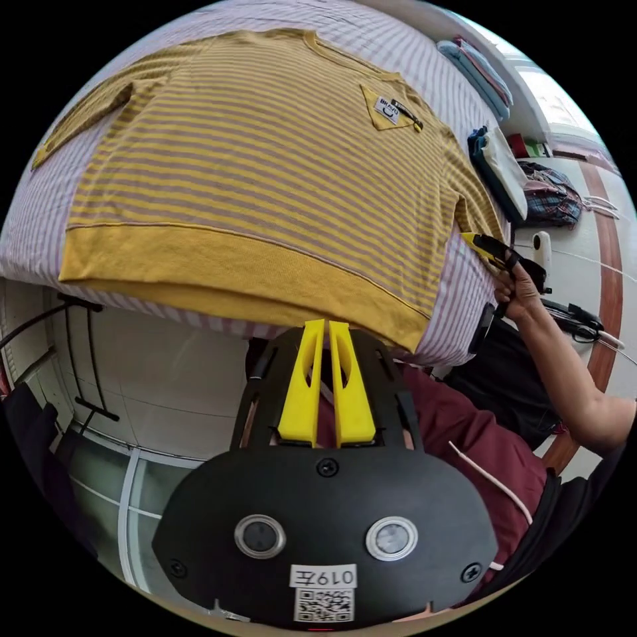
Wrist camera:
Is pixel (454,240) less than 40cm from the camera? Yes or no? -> yes
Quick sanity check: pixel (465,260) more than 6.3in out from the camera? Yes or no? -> yes
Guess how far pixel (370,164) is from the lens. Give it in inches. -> ~6.8in
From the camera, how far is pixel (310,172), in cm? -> ~15.4cm
